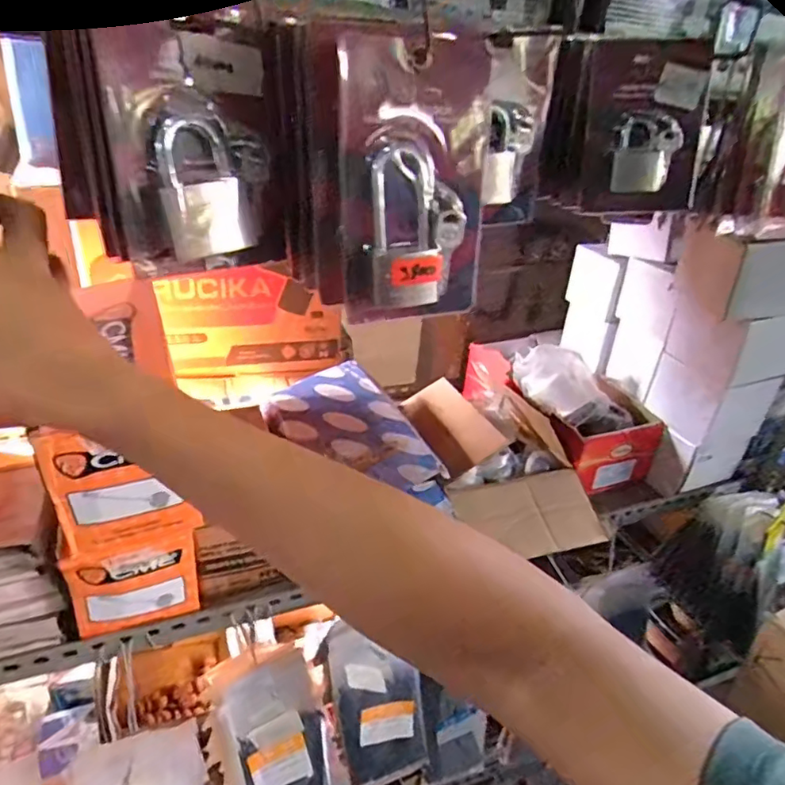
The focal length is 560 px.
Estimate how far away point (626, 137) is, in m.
0.38
